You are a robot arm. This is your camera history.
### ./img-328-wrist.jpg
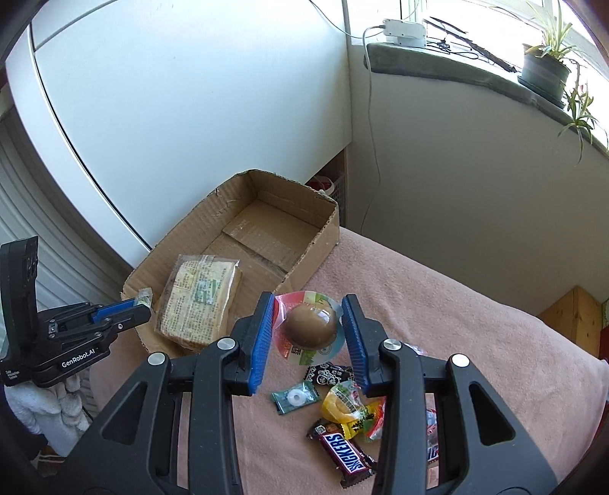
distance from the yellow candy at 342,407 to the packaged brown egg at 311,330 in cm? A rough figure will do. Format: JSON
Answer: {"estimate_cm": 13}
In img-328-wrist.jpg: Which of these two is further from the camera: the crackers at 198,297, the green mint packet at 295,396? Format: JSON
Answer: {"estimate": "crackers"}
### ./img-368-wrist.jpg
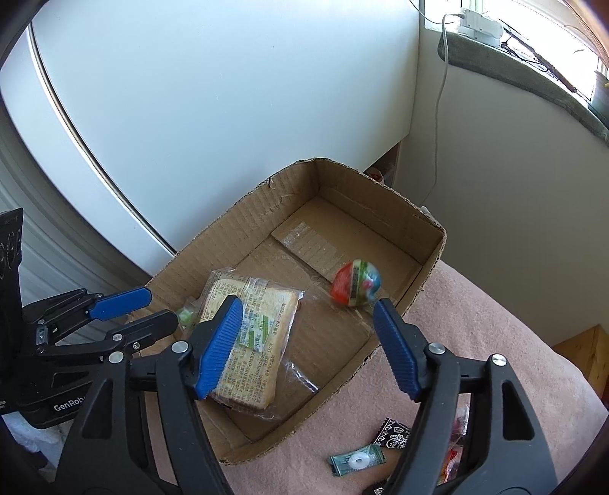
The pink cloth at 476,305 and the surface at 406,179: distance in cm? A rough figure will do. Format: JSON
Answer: {"estimate_cm": 57}
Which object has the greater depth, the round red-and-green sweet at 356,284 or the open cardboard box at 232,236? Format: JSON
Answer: {"estimate": "open cardboard box"}
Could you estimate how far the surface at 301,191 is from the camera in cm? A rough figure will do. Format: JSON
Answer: {"estimate_cm": 27}
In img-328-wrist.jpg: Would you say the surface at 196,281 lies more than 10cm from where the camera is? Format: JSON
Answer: {"estimate": true}
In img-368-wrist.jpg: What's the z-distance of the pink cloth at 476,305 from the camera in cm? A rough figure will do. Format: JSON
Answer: {"estimate_cm": 19}
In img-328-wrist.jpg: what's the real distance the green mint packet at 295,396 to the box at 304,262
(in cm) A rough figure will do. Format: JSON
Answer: {"estimate_cm": 14}
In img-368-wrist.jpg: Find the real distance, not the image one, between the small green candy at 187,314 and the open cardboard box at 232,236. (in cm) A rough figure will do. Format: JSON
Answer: {"estimate_cm": 10}
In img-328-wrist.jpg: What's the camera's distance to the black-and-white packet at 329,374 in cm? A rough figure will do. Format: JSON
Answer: {"estimate_cm": 20}
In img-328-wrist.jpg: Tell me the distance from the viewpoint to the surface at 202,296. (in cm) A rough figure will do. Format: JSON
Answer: {"estimate_cm": 23}
